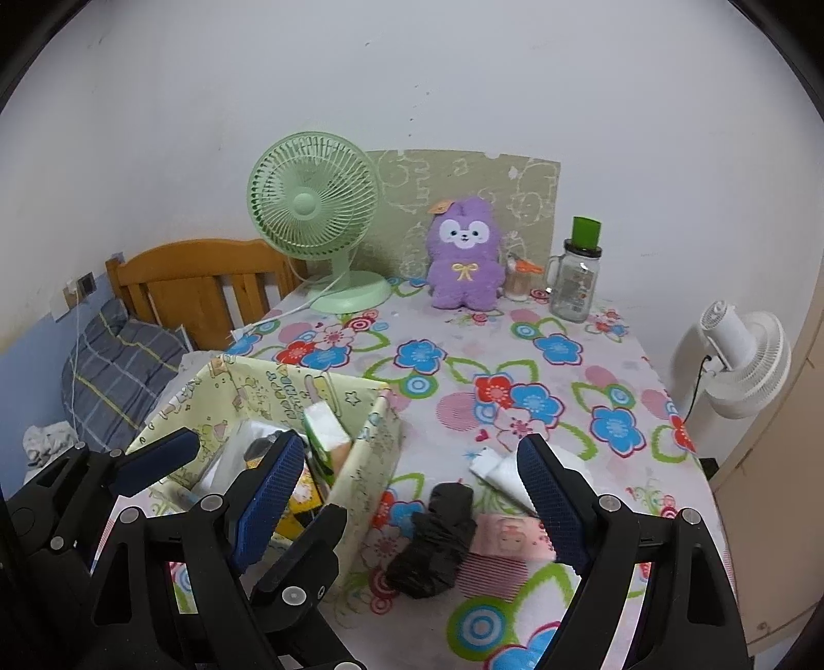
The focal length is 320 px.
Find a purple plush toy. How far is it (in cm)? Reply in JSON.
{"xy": [464, 236], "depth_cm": 53.9}
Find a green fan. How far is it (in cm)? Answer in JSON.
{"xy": [313, 194], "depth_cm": 40.8}
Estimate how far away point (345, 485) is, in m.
0.182
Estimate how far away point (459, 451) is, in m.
0.314
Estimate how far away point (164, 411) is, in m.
0.224
